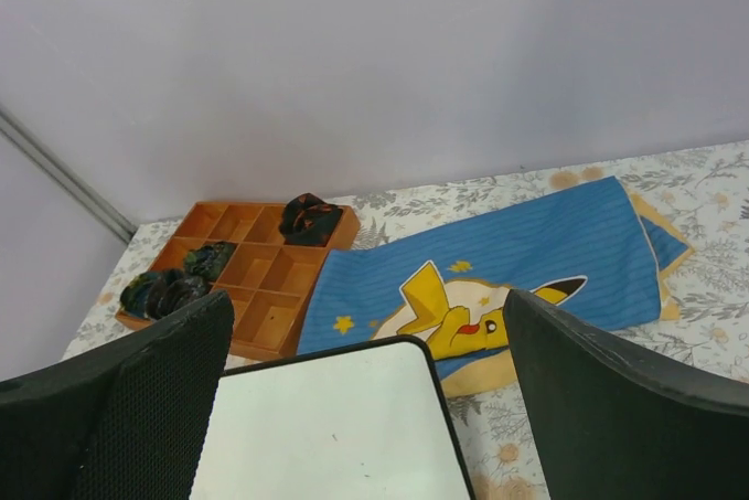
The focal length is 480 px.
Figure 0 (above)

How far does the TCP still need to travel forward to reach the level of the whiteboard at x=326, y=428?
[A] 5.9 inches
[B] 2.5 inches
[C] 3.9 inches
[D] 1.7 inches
[B]
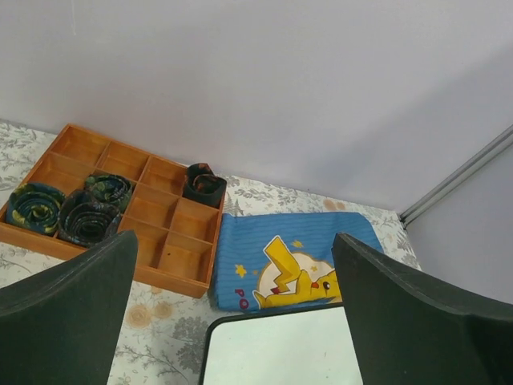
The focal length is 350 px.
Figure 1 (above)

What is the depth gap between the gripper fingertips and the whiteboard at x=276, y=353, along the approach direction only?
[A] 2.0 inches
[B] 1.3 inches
[A]
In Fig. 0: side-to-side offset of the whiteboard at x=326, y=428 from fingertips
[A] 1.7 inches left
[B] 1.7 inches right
[A]
